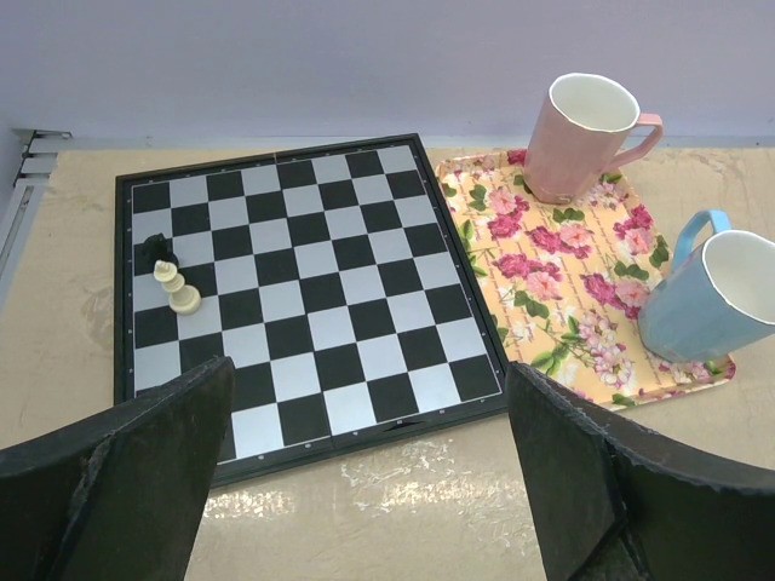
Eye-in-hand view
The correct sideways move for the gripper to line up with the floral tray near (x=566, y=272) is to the right.
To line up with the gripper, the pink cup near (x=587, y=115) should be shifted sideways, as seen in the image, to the left.
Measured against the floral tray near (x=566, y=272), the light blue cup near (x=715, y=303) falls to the right in the image.
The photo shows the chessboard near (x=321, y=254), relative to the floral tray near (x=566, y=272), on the left.
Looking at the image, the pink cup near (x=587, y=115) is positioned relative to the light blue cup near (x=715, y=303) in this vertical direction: up.
